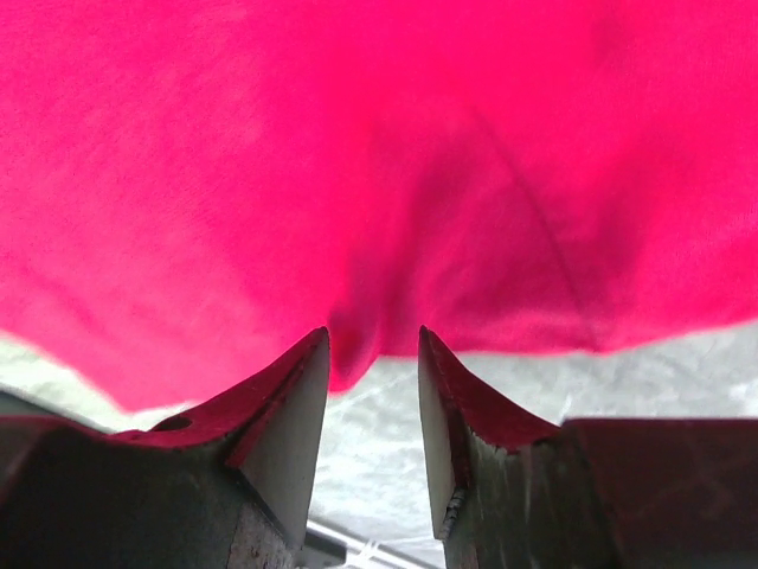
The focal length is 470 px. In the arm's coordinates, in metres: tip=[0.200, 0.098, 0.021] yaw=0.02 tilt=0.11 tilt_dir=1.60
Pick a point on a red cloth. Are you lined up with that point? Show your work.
Red cloth: at (235, 174)
Spot straight below the gripper: (372, 316)
Offset right in the picture ≈ -0.034 m
Offset up in the picture ≈ 0.053 m
Picture right, in the arm's axes = (cos(yaw), sin(yaw)) = (cos(0.02), sin(0.02)) = (1.000, 0.020)
Picture up, in the arm's axes = (-sin(yaw), cos(yaw)) = (-0.020, 1.000)
Move = offset right × picture right + offset up × picture up = -0.034 × (1.000, 0.020) + 0.053 × (-0.020, 1.000) = (-0.035, 0.052) m
New position = tip + move = (0.200, 0.098) + (-0.035, 0.052) = (0.165, 0.150) m
Distance to move = √((-0.035)² + 0.052²) = 0.063 m
Lined up (within 0.02 m)? 0.063 ≥ 0.02, so no
